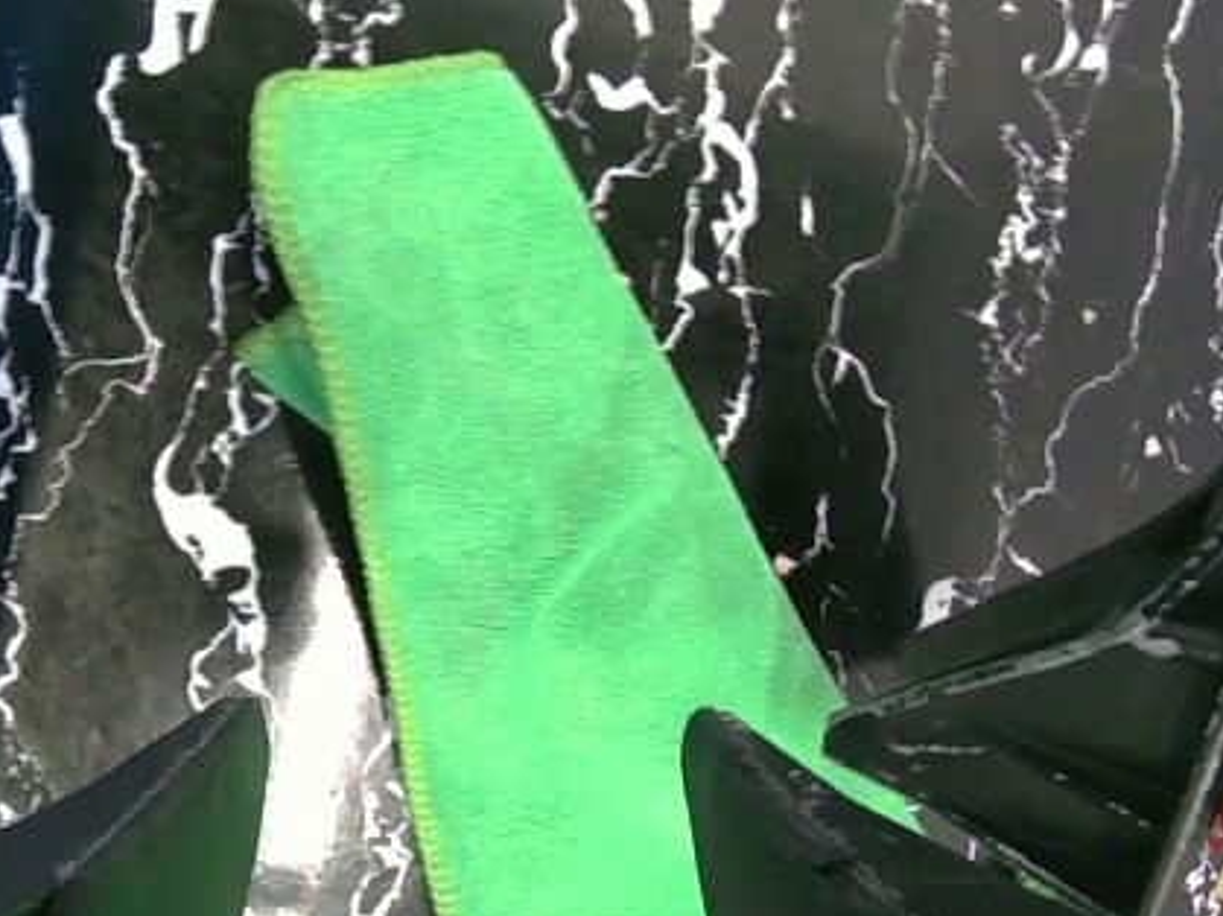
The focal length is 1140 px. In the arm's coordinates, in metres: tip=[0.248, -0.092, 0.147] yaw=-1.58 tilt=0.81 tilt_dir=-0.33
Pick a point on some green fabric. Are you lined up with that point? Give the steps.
Green fabric: at (573, 587)
Spot straight below the gripper: (302, 609)
Gap right in the picture ≈ 0.066 m
Gap up in the picture ≈ 0.006 m
Picture right, in the arm's axes = (cos(yaw), sin(yaw)) = (cos(-1.58), sin(-1.58)) = (-0.009, -1.000)
Picture up, in the arm's axes = (-sin(yaw), cos(yaw)) = (1.000, -0.009)
Move = gap right · picture right + gap up · picture up = 0.066 · (-0.009, -1.000) + 0.006 · (1.000, -0.009) = (0.005, -0.066) m
Goal = tip + move = (0.248, -0.092) + (0.005, -0.066) = (0.253, -0.158) m
Distance to move = √(0.005² + (-0.066)²) = 0.066 m
Lined up (within 0.02 m)? 0.066 ≥ 0.02, so no
